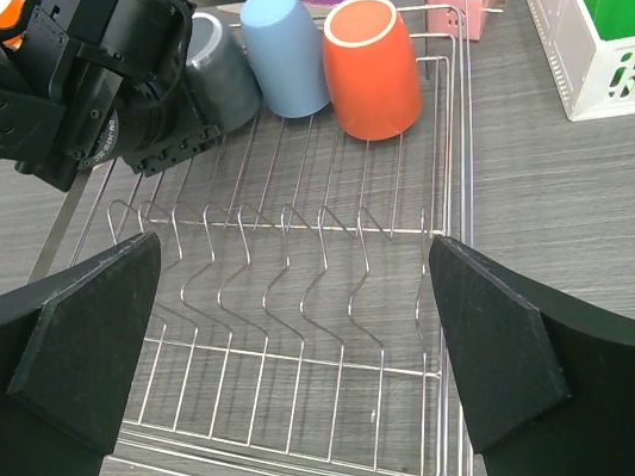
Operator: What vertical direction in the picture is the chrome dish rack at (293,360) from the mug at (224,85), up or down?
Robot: Down.
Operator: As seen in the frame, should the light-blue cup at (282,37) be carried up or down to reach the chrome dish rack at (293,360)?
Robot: Down.
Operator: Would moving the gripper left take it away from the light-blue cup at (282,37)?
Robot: No.
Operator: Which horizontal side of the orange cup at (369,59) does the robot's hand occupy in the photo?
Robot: Left.
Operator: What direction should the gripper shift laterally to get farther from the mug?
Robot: Right.
